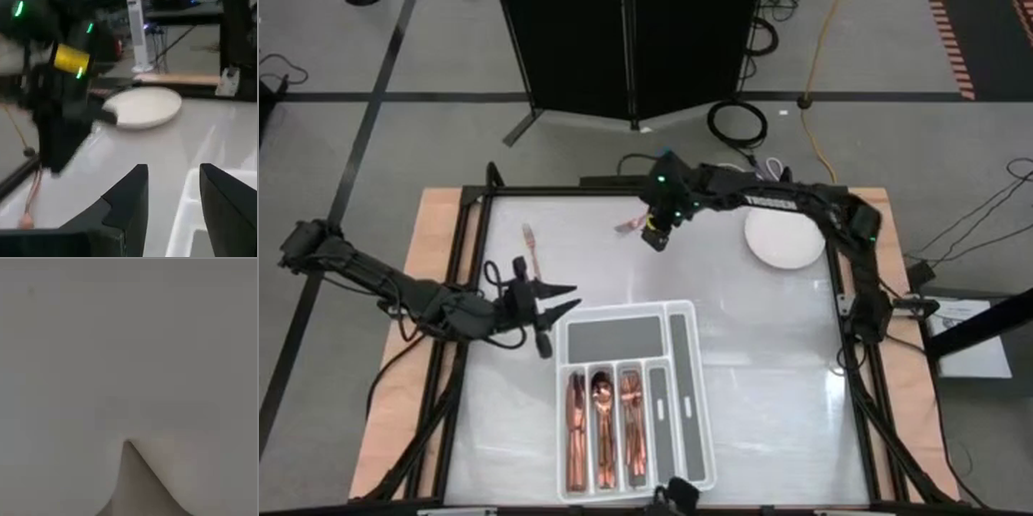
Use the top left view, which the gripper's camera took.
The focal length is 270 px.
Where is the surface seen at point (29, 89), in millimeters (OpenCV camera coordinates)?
(-108, -43, 303)

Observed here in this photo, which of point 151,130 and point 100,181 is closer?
point 100,181

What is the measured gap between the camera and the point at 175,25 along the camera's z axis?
1.234 m

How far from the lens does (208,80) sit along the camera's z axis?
0.778m

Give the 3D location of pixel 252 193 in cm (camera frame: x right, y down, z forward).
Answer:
(3.7, 1.9, 7.5)

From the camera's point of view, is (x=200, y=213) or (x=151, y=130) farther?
(x=151, y=130)

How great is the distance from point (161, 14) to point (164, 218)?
1.074m

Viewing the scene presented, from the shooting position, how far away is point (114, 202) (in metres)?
0.071

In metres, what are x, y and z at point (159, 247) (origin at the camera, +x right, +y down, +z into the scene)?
(0.041, 0.156, 0.342)

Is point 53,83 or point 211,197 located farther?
point 53,83

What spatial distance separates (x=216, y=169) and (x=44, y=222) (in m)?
0.382

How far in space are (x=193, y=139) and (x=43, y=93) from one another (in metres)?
0.335

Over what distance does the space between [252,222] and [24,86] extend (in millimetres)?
288

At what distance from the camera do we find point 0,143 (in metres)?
2.515

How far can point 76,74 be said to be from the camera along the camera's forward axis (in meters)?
0.317

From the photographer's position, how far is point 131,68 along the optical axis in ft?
12.239

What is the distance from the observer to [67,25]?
325mm

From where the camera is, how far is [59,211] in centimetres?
43.3

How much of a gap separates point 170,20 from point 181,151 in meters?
0.899

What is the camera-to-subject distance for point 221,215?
83 mm

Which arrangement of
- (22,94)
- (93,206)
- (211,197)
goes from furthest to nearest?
(22,94), (211,197), (93,206)

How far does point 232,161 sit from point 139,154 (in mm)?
177

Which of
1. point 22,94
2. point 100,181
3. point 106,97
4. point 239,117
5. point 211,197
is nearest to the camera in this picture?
point 211,197
